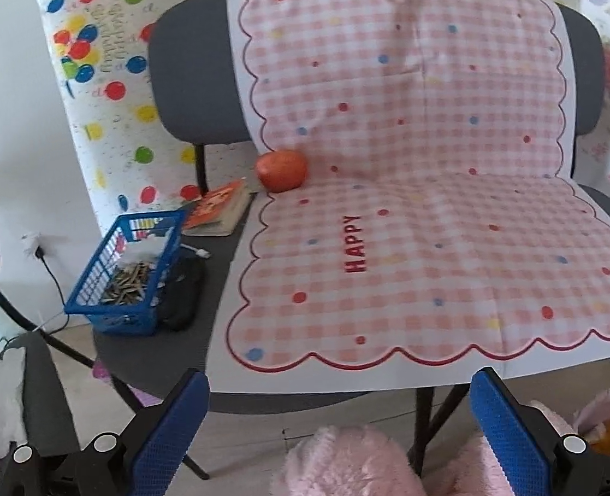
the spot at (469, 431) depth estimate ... 0.592 m
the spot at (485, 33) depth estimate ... 0.407 m
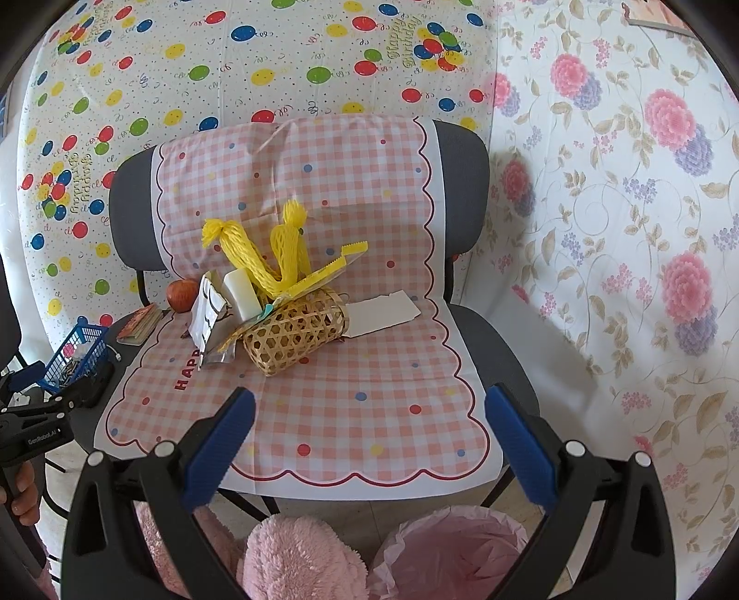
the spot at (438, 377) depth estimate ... 0.389 m
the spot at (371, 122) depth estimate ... 0.434 m
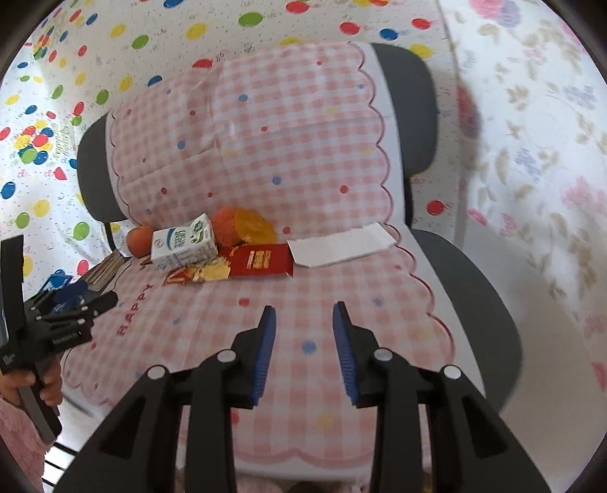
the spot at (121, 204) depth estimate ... 0.401 m
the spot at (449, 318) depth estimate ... 0.219 m
